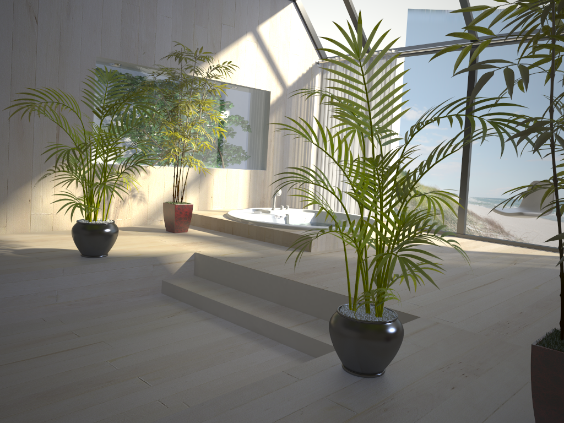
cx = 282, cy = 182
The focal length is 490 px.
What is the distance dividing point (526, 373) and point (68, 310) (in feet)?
8.17

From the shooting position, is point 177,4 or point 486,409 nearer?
point 486,409

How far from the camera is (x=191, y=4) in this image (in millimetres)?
5062

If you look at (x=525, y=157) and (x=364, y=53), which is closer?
(x=364, y=53)

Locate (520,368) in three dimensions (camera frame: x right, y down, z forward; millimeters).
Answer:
(887, 691, 1812)

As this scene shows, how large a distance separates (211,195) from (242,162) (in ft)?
1.99

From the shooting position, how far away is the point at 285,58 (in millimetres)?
6106

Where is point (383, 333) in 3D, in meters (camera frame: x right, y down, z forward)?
(0.33, 0.49, 1.59)

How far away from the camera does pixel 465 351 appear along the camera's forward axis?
1.95 metres

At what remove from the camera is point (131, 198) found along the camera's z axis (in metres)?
4.73

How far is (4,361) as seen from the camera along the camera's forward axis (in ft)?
7.25

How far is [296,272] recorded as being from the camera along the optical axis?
3166 millimetres

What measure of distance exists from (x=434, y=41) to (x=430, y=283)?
1318 centimetres

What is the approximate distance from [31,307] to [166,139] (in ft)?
7.25

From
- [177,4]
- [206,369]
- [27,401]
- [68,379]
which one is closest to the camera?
[27,401]

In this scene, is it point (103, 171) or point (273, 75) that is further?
point (273, 75)

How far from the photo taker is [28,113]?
4.01 m

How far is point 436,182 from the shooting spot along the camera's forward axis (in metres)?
14.9

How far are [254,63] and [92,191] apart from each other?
120 inches

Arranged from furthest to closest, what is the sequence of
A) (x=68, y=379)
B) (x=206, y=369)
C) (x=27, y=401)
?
(x=206, y=369) > (x=68, y=379) > (x=27, y=401)

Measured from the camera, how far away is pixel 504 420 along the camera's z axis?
4.66 ft

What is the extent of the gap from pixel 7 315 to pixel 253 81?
3789mm

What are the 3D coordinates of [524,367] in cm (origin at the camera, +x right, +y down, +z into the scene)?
(91, 69, 182)
